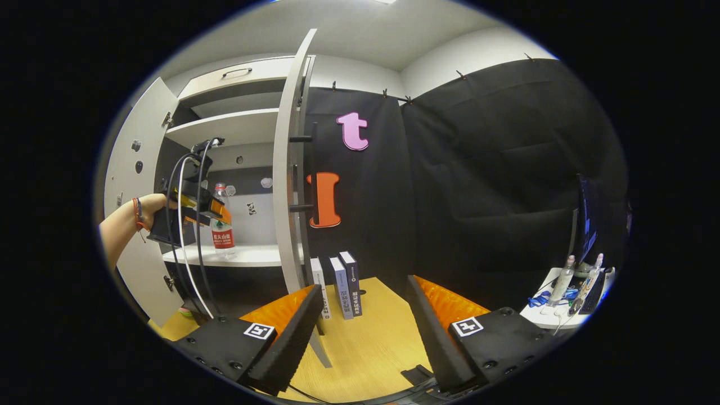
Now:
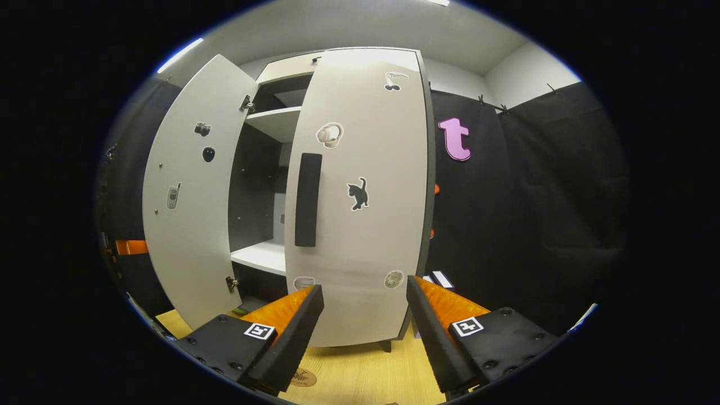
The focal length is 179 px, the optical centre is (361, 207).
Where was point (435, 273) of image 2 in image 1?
[342, 254]
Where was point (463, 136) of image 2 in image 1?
[361, 128]
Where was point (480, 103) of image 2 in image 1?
[383, 96]
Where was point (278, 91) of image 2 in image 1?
[194, 104]
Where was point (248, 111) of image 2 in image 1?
[168, 126]
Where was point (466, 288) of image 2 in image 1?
[388, 268]
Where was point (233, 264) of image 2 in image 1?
[166, 264]
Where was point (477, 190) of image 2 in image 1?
[376, 175]
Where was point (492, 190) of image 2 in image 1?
[392, 174]
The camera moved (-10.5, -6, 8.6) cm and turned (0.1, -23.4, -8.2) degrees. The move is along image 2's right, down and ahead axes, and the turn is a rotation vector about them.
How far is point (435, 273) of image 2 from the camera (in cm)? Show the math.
Match in image 1: (342, 254)
Lens distortion: too large to triangulate
Depth: about 59.1 cm
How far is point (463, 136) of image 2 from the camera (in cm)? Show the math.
Match in image 1: (361, 128)
Lens distortion: too large to triangulate
Depth: about 82.4 cm
